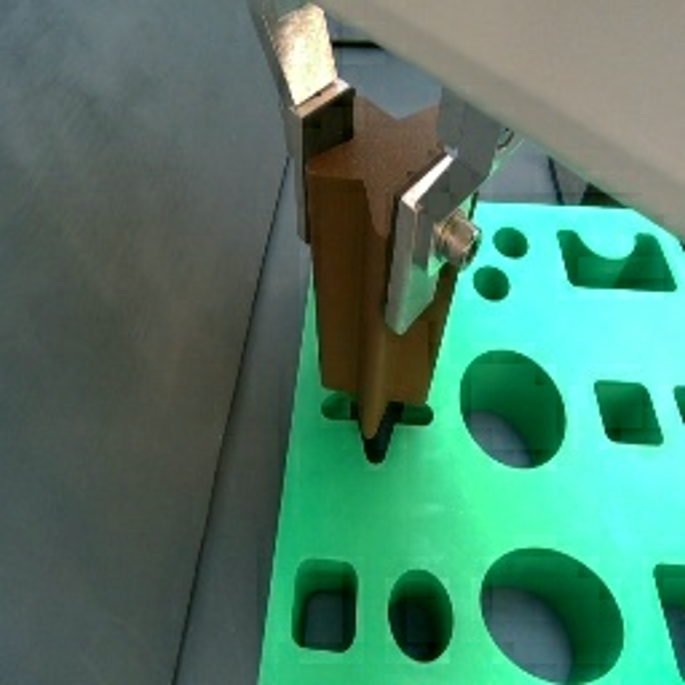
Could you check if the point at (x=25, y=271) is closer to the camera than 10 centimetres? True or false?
False
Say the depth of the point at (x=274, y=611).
17.4 centimetres
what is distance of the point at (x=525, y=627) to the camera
20.0 centimetres
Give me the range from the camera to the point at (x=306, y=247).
34.2 centimetres
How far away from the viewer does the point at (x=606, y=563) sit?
17.6 centimetres
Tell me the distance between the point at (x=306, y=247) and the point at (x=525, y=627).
24.4 centimetres
